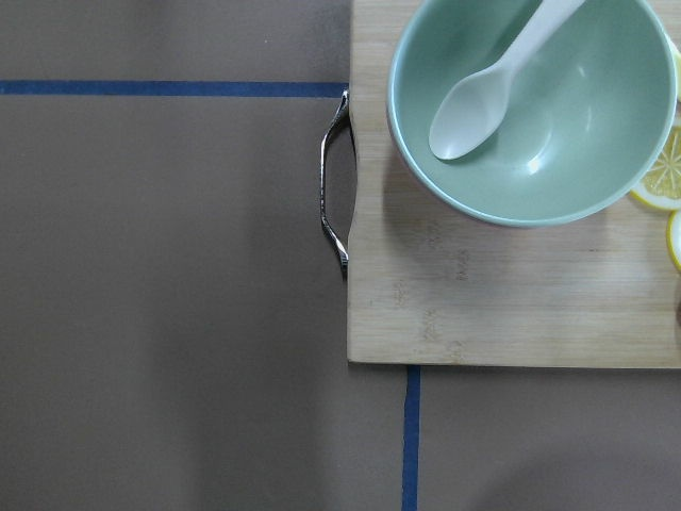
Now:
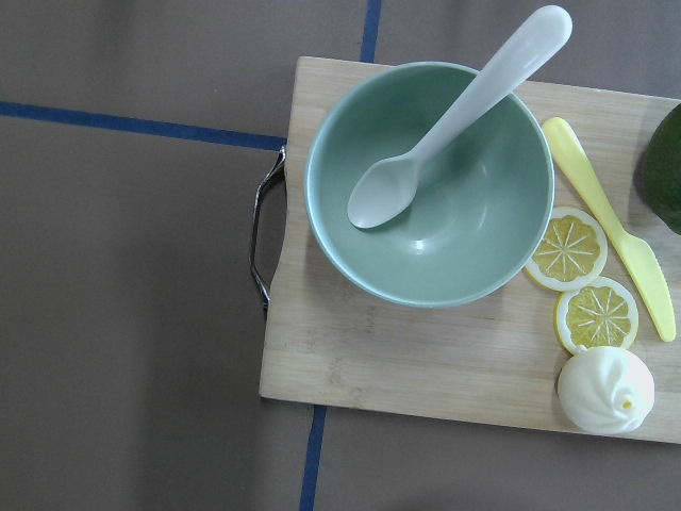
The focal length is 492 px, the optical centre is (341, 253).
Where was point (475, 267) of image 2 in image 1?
[586, 182]
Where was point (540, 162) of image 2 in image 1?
[652, 49]
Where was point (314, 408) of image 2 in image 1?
[407, 370]
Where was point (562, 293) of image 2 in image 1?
[674, 212]
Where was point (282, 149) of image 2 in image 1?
[344, 93]
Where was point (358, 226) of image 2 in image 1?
[443, 158]
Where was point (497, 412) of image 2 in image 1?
[615, 353]
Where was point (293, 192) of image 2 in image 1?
[362, 135]
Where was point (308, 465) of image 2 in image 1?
[408, 434]
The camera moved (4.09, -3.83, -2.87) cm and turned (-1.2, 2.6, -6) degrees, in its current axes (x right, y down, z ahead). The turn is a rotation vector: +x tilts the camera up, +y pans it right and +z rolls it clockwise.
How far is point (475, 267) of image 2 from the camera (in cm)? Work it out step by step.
Match in image 1: (586, 182)
Lens distortion: small
With the camera's turn undone = (586, 182) rotated by (1.2, -2.6, 6) degrees = (566, 198)
Parallax in x = 566 - 475 = 91 px
Pixels from centre = 566 - 341 = 225 px
Depth = (focal length · move right - pixels from centre · move ahead) / parallax = (492 · 4.09 - 225 · (-2.87)) / 91 = (2012.28 - (-645.75)) / 91 = 2658.03 / 91 = 29.2 cm
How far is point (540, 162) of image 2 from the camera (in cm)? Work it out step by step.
Match in image 1: (652, 49)
Lens distortion: small
With the camera's turn undone = (652, 49) rotated by (1.2, -2.6, 6) degrees = (643, 75)
Parallax in x = 643 - 540 = 103 px
Pixels from centre = 643 - 341 = 302 px
Depth = (focal length · move right - pixels from centre · move ahead) / parallax = (492 · 4.09 - 302 · (-2.87)) / 103 = (2012.28 - (-866.74)) / 103 = 2879.02 / 103 = 28.0 cm
